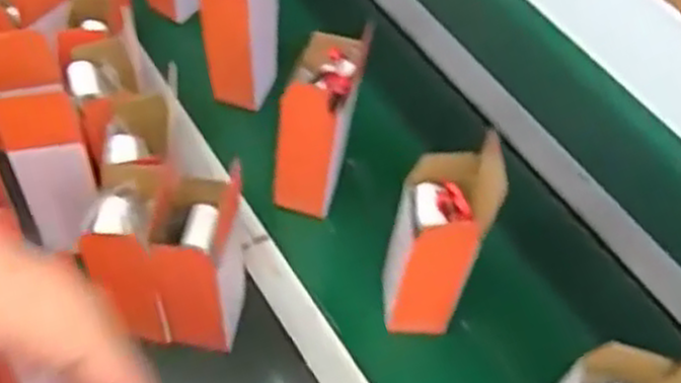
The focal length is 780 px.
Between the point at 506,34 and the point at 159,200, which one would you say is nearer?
the point at 159,200

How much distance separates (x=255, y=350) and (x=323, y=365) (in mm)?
70

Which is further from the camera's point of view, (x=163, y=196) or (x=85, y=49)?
(x=85, y=49)

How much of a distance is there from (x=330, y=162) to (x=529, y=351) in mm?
258

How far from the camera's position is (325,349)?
736 mm

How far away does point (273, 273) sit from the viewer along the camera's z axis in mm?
759

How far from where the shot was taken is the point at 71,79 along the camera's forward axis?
2.235 feet

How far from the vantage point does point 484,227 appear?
606 millimetres

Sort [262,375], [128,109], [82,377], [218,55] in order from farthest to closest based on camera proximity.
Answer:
[218,55]
[262,375]
[128,109]
[82,377]

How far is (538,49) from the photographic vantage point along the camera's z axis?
112.7 centimetres

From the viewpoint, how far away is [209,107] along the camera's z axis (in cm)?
105.3

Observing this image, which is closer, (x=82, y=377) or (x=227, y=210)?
(x=82, y=377)

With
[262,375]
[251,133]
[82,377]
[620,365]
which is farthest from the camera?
[251,133]

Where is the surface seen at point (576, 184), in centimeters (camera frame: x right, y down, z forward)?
(25.2, -0.7, 84.8)

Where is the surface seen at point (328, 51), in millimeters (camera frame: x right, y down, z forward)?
(-10, -125, 690)

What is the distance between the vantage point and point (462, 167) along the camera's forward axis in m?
0.643

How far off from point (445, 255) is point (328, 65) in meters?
0.204

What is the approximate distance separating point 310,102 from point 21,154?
0.816ft

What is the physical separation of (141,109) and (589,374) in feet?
1.337

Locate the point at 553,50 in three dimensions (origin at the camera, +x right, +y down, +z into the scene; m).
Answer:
(0.302, -0.201, 1.115)

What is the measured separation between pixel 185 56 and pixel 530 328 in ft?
1.830

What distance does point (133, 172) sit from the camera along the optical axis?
597mm

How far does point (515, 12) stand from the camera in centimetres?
111.5
